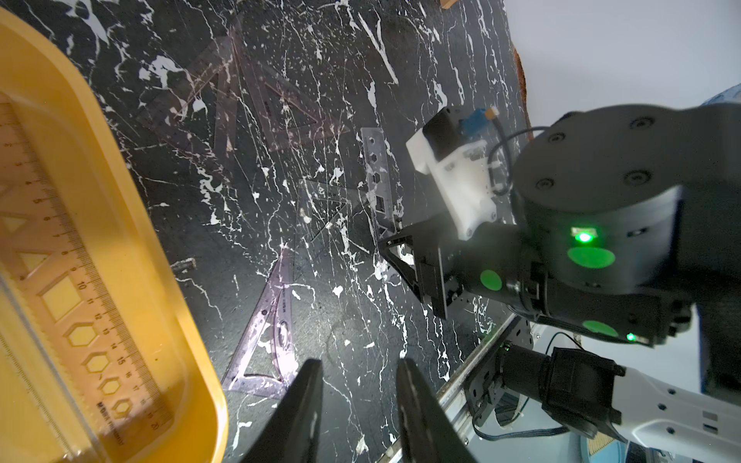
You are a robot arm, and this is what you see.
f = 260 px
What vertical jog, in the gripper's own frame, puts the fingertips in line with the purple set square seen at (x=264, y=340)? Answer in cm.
Shift 8.9 cm down.
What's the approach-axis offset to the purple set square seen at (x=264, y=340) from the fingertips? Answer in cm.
Around 9.1 cm to go.
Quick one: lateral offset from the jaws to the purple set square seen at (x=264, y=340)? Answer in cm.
About 8.1 cm to the left, I think.
